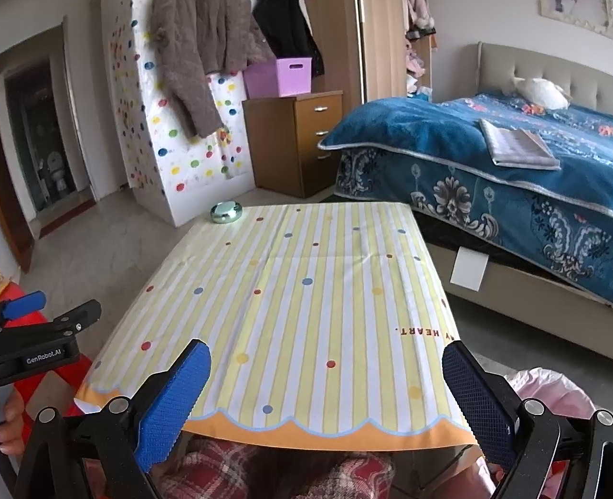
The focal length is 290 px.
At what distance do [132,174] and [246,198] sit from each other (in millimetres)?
892

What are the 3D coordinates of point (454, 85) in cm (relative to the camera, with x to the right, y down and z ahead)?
(124.1, -143.5, 202.8)

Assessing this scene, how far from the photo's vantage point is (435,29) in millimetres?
1851

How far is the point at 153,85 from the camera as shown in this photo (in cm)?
118.3

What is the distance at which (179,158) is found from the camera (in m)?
1.46

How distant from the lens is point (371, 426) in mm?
224

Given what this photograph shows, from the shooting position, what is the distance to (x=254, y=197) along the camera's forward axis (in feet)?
5.82

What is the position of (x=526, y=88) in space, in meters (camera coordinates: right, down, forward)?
(1.432, -1.105, 1.329)

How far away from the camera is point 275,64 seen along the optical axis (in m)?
1.34

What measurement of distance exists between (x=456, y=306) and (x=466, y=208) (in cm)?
42.1

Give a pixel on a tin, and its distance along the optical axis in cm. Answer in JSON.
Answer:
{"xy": [225, 213], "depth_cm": 58.5}

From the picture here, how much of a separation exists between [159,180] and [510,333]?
5.721 feet

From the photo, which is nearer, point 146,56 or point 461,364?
point 461,364

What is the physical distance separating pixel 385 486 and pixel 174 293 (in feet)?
1.40

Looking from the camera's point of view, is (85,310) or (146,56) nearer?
(85,310)

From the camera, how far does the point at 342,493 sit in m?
0.26

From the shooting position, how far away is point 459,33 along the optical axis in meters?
1.73
